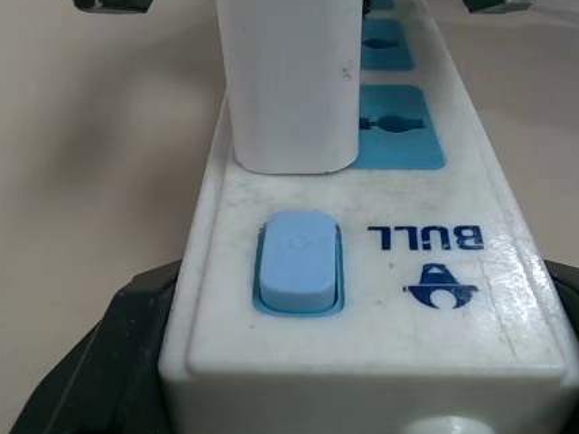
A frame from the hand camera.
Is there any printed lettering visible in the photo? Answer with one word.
Yes
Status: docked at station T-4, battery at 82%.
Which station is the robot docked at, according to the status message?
The robot is docked at station T-4.
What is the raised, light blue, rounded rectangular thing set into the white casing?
A power switch button
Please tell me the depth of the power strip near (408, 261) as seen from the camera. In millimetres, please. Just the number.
81
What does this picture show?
A close view of a white power strip with blue sockets, a blue button and a white plug or adapter in it, lying on a pale surface.
